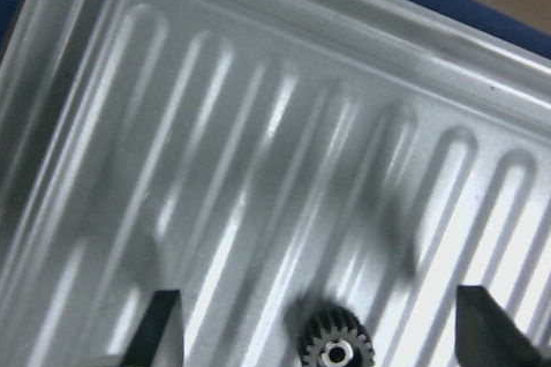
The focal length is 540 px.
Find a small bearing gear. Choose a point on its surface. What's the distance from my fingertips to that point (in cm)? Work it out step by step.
Where the fingertips would meet: at (316, 307), depth ≈ 16.0 cm
Small bearing gear: at (334, 347), depth ≈ 15.7 cm
Ahead = object depth - fingertip depth = 15.7 - 16.0 = -0.3 cm
Right of the fingertips ≈ 0.5 cm
Down from the fingertips ≈ 1.1 cm
Distance = √(ahead² + right² + down²) = √((-0.3)² + 0.5² + 1.1²) = 1.2 cm
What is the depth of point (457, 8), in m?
0.165
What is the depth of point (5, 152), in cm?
15.5
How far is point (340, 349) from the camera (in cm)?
15.8
